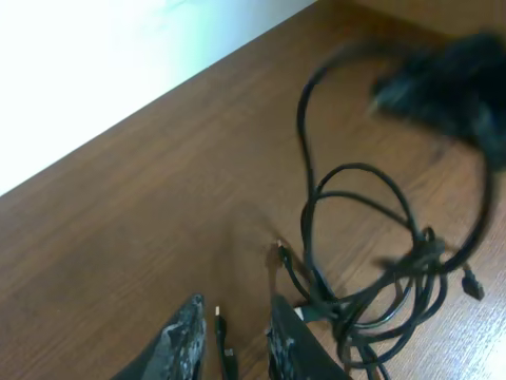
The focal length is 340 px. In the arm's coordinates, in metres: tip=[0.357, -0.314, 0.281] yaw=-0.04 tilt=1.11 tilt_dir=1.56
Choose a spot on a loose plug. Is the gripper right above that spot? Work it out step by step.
Loose plug: at (473, 282)
Going straight down, the gripper lands: below the picture
Error right in the picture: about 0.252 m
Error up in the picture: about 0.125 m
Picture right, in the arm's axes = (cos(yaw), sin(yaw)) = (cos(-0.04), sin(-0.04)) = (0.999, -0.040)
Picture up, in the arm's axes = (-sin(yaw), cos(yaw)) = (0.040, 0.999)
Move = error right * picture right + error up * picture up = 0.252 * (0.999, -0.040) + 0.125 * (0.040, 0.999) = (0.257, 0.115) m
Target = tip + move = (0.357, -0.314) + (0.257, 0.115) = (0.614, -0.199) m
Length of the move = sqrt(0.257^2 + 0.115^2) = 0.282 m
Lined up (within 0.02 m)? 0.282 >= 0.02, so no
